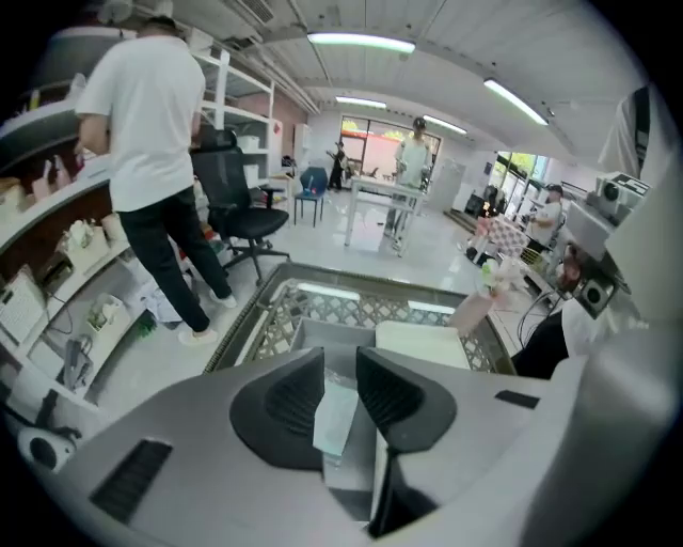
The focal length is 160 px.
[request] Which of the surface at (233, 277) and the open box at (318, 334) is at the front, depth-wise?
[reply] open box at (318, 334)
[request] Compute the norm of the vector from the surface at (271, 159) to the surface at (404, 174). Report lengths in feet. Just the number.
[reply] 6.4
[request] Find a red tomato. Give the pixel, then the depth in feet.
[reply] No red tomato in view
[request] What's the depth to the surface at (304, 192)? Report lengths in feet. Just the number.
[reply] 7.4
